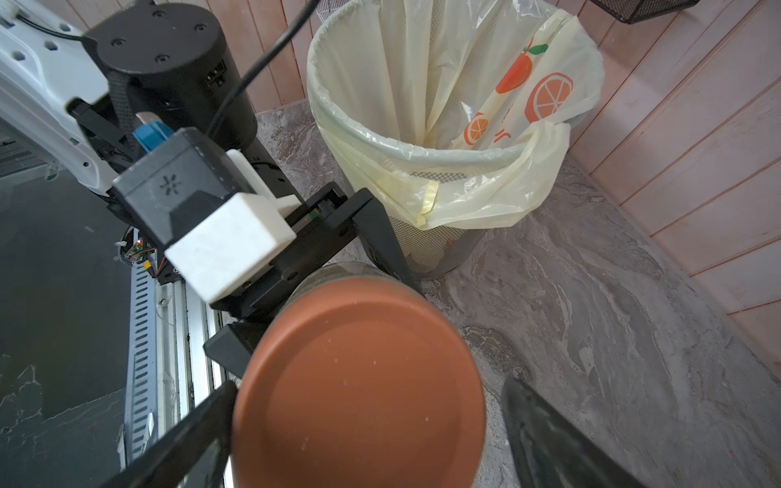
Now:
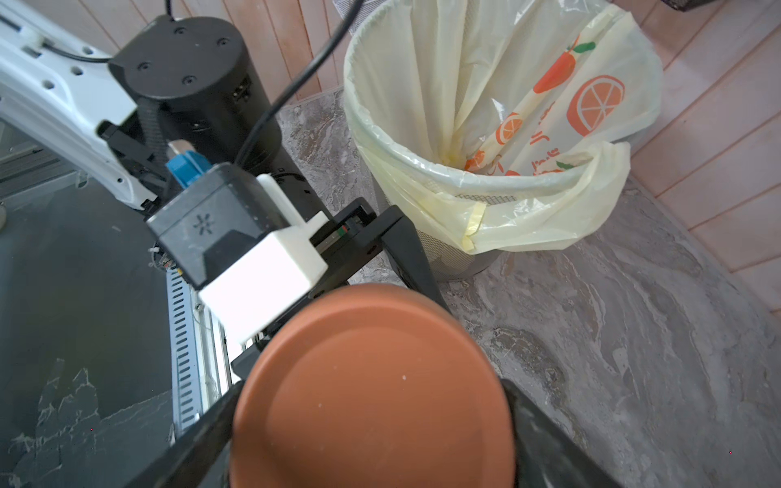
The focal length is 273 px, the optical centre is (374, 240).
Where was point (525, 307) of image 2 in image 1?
[495, 306]
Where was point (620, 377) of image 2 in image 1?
[586, 376]
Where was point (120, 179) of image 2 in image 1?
[86, 163]
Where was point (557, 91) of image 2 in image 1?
[516, 91]
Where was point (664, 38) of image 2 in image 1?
[620, 56]
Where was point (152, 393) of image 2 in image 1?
[104, 391]
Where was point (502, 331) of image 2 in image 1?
[471, 329]
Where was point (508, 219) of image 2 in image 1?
[459, 196]
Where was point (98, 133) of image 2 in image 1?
moved
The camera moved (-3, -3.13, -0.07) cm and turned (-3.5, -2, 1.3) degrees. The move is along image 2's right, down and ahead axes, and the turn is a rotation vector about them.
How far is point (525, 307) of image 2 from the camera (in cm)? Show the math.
Match in image 1: (495, 306)
Lens distortion: small
With the camera's turn undone = (495, 306) rotated by (3.5, 2, -1.3) degrees = (506, 287)
Disparity in y = 287 - 307 = -20 px
Pixels from centre = 287 - 240 = 47 px
Depth = (focal length * move down - pixels from centre * move ahead) / disparity = (273 * (-3.13) - 47 * (-0.07)) / (-20) = (-854.49 - (-3.29)) / (-20) = -851.2 / (-20) = 42.6 cm
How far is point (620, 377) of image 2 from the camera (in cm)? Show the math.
Match in image 1: (586, 376)
Lens distortion: small, but non-square pixels can throw off triangulation
Depth ≈ 37.5 cm
